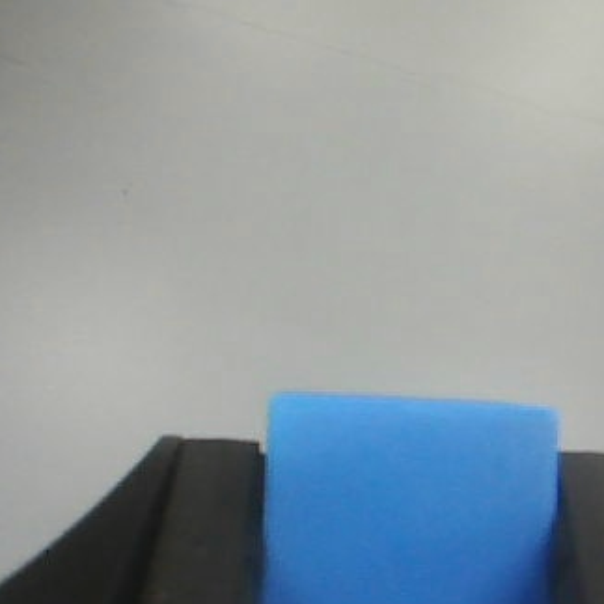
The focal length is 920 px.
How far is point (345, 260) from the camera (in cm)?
144.9
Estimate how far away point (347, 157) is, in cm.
161.4
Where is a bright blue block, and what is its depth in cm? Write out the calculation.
Pixel: (411, 506)
Edges: (268, 546), (548, 554)
Apparent size = √((548 - 268)² + (554 - 546)²) = 280 px
Physical size ≈ 3.3 cm
Depth = focal length × physical size / apparent size = 920 × 3.3 / 280 = 10.8 cm
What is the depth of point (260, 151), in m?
1.58
